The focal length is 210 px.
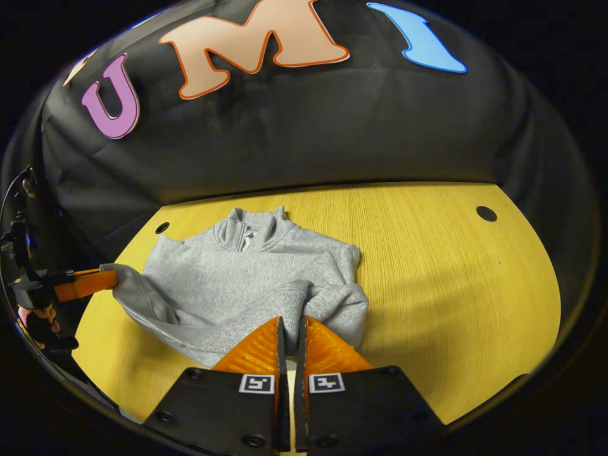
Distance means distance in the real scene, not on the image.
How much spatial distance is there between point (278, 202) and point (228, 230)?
0.14 metres

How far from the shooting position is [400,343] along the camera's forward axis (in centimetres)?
18.6

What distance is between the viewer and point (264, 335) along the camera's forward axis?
10.3 centimetres

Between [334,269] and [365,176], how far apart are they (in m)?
0.28

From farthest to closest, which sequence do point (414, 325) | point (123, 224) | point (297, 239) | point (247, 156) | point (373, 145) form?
point (123, 224), point (247, 156), point (373, 145), point (297, 239), point (414, 325)

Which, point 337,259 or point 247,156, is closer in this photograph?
point 337,259

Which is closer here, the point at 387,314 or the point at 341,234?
the point at 387,314

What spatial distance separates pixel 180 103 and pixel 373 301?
1.894 feet

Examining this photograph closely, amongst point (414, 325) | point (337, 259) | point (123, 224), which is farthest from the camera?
point (123, 224)

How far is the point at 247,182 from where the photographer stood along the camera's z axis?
484 millimetres

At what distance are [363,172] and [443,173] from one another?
0.21 m

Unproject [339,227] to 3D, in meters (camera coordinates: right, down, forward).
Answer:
(0.065, -0.001, 0.368)

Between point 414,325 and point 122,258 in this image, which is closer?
point 414,325

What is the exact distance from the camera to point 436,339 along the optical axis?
0.17 m

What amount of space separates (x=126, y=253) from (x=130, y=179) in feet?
0.90

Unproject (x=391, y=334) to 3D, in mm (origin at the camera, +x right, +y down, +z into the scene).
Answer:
(108, 145, 199)

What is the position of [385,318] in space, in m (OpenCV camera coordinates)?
(0.104, 0.128, 0.218)

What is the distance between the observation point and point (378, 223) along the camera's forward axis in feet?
1.17

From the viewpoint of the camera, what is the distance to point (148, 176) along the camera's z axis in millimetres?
471

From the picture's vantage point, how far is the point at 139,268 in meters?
0.39

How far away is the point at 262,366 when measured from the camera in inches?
2.90

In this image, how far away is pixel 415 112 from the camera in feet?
1.01

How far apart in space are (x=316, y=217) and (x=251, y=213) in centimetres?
14.8
